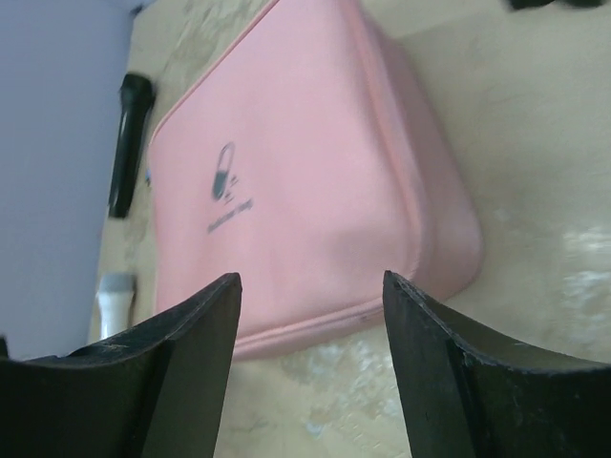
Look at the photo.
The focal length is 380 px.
point (574, 78) distance to camera = 0.216 metres
sensor-to-point (57, 194) distance = 0.679 metres
point (316, 62) to point (57, 194) dist = 0.660 metres
nearer of point (243, 157) and point (25, 256) = point (243, 157)
3D dist point (25, 256) to point (136, 127) = 0.310 metres
point (136, 127) camera distance = 0.588 metres
